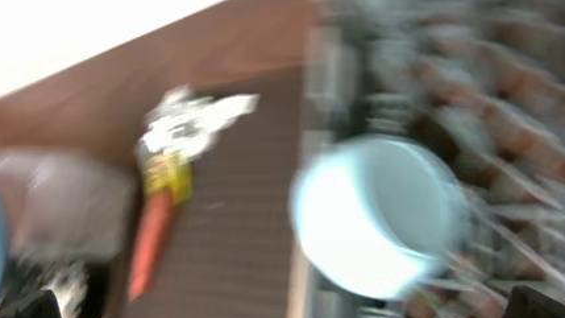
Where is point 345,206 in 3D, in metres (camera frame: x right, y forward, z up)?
(0.040, 0.272, -0.030)

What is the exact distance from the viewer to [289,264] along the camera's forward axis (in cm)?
42.5

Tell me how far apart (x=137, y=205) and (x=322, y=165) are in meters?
0.360

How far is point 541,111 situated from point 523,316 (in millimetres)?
302

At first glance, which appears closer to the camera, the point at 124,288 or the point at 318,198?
the point at 318,198

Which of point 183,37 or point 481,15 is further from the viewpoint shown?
point 183,37

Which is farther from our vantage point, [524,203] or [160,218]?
[160,218]

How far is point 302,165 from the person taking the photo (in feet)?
1.491

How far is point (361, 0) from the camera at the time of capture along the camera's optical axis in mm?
404

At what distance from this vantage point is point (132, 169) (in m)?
0.622

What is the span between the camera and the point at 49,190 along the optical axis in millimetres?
731

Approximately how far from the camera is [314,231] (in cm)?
28.7

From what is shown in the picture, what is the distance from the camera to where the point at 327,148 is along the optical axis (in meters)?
0.333

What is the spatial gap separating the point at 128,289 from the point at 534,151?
48.2cm

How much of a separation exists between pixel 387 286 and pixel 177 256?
1.015 feet

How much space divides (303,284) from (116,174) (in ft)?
1.190

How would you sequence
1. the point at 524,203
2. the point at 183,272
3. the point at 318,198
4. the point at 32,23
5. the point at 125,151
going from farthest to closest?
the point at 32,23 → the point at 125,151 → the point at 183,272 → the point at 524,203 → the point at 318,198

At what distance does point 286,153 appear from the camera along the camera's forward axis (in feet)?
1.548

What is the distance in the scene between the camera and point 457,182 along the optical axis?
0.352 m

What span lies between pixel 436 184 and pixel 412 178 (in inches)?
0.81

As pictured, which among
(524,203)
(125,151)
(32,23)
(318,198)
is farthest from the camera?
(32,23)

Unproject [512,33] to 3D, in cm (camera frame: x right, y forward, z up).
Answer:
(19.6, 36.2, 10.6)

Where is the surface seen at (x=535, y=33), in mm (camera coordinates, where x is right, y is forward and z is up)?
(209, 351, 103)
